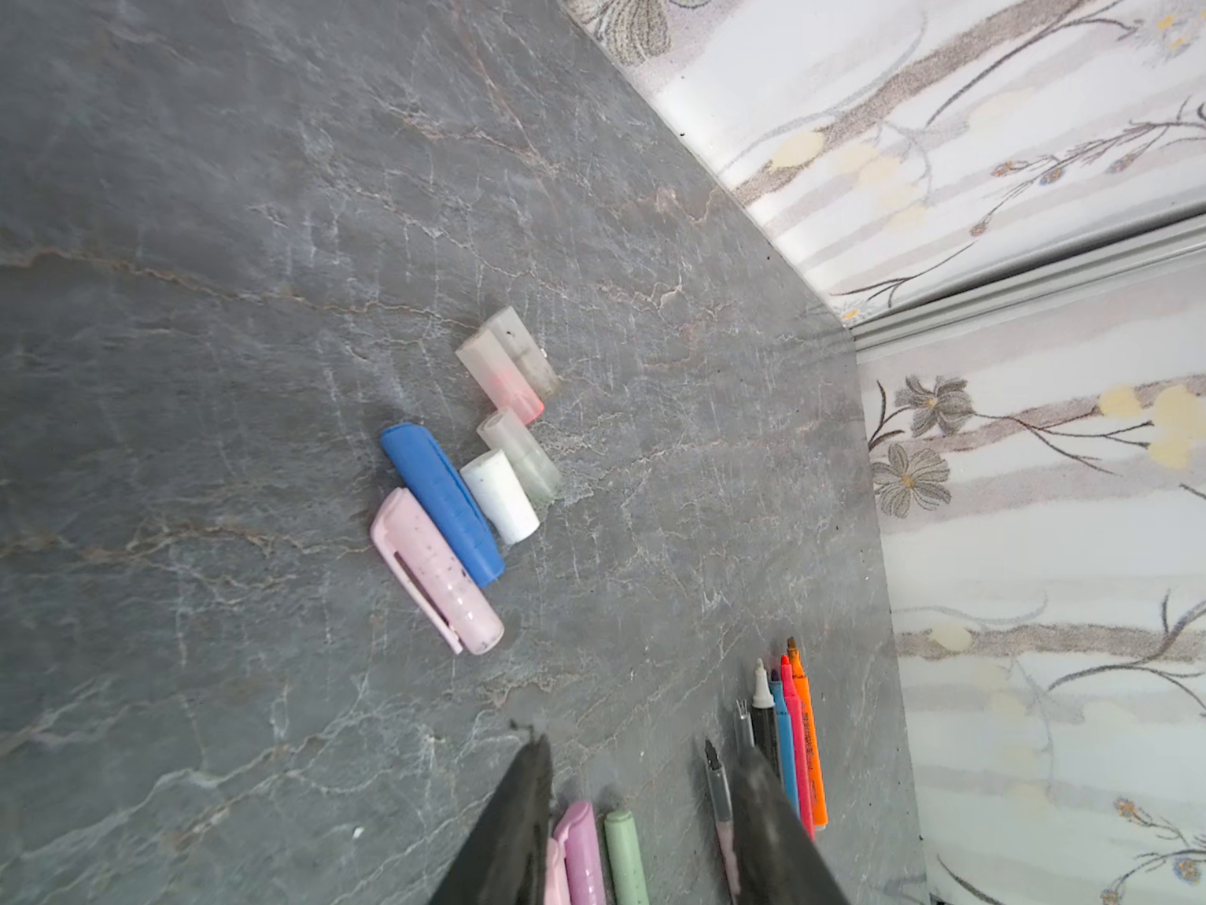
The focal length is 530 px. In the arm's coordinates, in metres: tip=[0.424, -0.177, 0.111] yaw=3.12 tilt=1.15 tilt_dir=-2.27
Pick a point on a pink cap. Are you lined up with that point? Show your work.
Pink cap: at (434, 578)
Where the gripper would land if lowered vertically: (357, 727)
Error right in the image ≈ 0.012 m
Error up in the image ≈ 0.039 m
Image right, in the arm's axes = (cos(yaw), sin(yaw)) = (cos(3.12), sin(3.12)) = (-1.000, 0.022)
Image up, in the arm's axes = (-sin(yaw), cos(yaw)) = (-0.022, -1.000)
Move = error right × image right + error up × image up = 0.012 × (-1.000, 0.022) + 0.039 × (-0.022, -1.000) = (-0.013, -0.039) m
Goal = tip + move = (0.424, -0.177) + (-0.013, -0.039) = (0.411, -0.216) m
Distance to move = √((-0.013)² + (-0.039)²) = 0.041 m
Lined up (within 0.02 m)? 0.041 ≥ 0.02, so no
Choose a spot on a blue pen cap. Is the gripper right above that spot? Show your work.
Blue pen cap: at (414, 450)
Where the gripper would land if lowered vertically: (357, 727)
Error right in the image ≈ -0.001 m
Error up in the image ≈ 0.075 m
Image right, in the arm's axes = (cos(yaw), sin(yaw)) = (cos(3.12), sin(3.12)) = (-1.000, 0.022)
Image up, in the arm's axes = (-sin(yaw), cos(yaw)) = (-0.022, -1.000)
Move = error right × image right + error up × image up = -0.001 × (-1.000, 0.022) + 0.075 × (-0.022, -1.000) = (-0.001, -0.075) m
Goal = tip + move = (0.424, -0.177) + (-0.001, -0.075) = (0.423, -0.252) m
Distance to move = √((-0.001)² + (-0.075)²) = 0.075 m
Lined up (within 0.02 m)? 0.075 ≥ 0.02, so no
